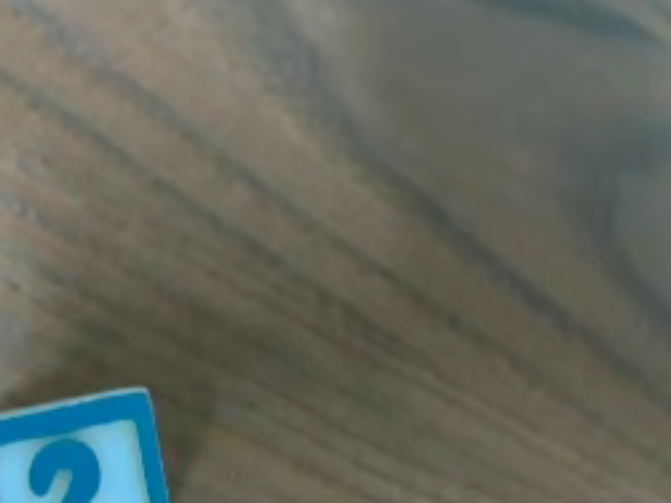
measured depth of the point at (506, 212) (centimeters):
19.6
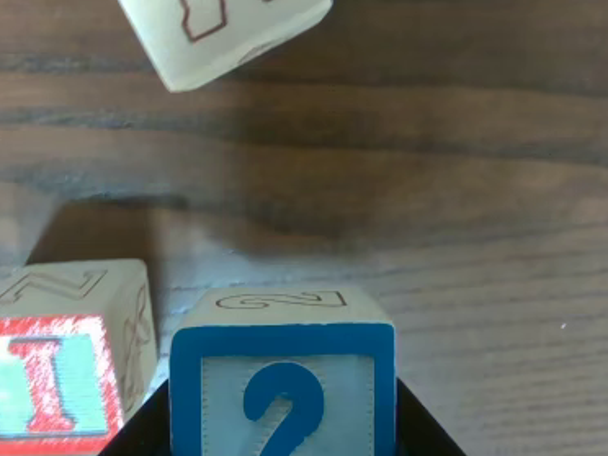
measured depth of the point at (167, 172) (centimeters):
11.8
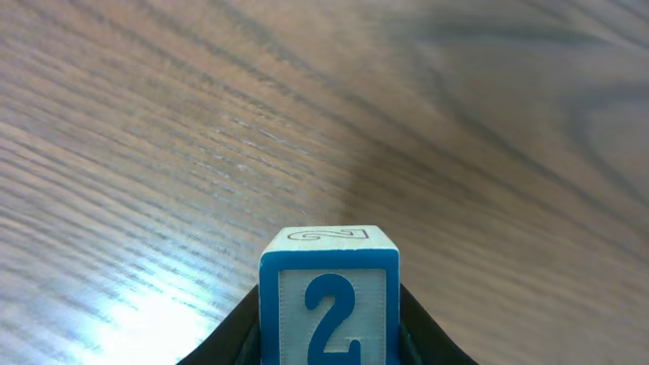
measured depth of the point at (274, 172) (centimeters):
15.1
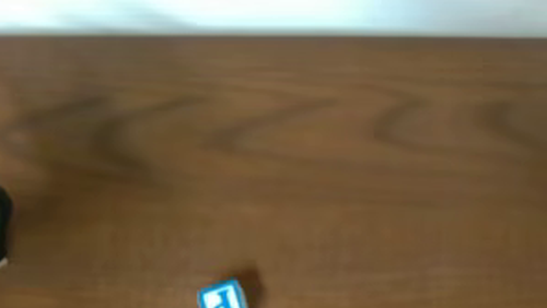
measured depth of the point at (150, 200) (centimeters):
49.9
